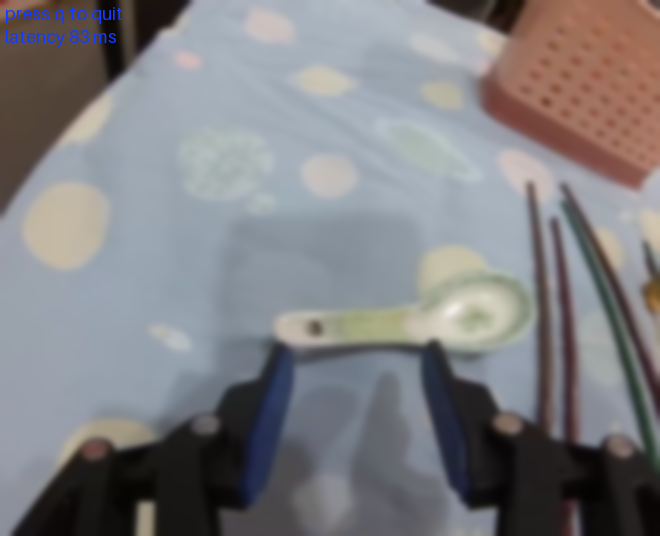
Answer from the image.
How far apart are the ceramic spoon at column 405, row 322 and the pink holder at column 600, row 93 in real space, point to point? 0.225 m.
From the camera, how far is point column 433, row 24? 0.311 m.
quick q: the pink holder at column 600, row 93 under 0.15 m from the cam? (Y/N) N.
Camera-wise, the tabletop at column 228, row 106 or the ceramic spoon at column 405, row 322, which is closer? The ceramic spoon.
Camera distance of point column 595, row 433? 0.152 m.
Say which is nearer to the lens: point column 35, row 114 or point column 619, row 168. Point column 619, row 168.
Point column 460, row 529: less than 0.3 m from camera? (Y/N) Y.
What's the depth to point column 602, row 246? 0.221 m.
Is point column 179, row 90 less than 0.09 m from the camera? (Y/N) N.
